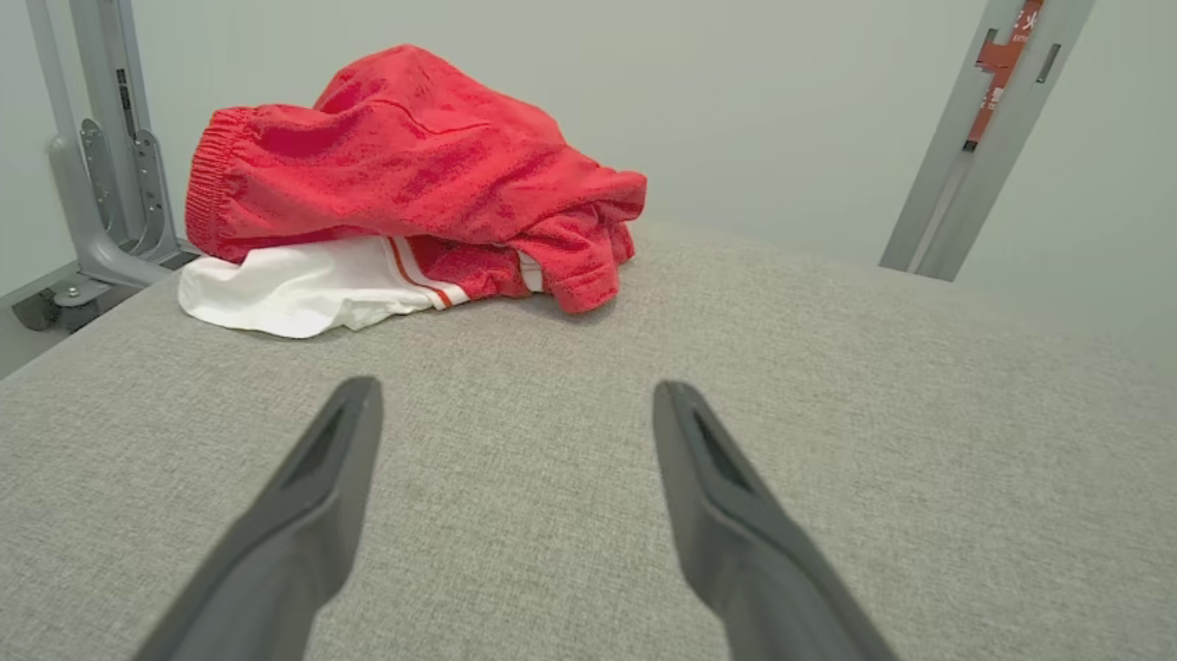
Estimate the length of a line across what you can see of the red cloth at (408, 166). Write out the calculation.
True span ≈ 23.5 cm
Edge pixels: (203, 136), (642, 202)
Apparent span = √((642 - 203)² + (202 - 136)²) = 444 px
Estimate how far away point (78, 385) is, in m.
0.293
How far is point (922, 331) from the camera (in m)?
0.369
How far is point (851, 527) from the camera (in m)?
0.243
